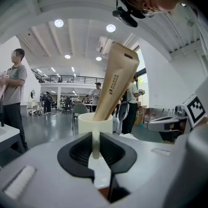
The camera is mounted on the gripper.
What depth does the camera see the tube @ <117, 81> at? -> Around 3.7 inches.
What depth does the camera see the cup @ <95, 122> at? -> Around 4.3 inches.
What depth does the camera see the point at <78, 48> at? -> Around 176.4 inches.
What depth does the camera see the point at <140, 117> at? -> Around 92.5 inches.
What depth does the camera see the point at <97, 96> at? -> Around 99.0 inches.
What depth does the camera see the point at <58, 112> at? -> Around 146.5 inches.
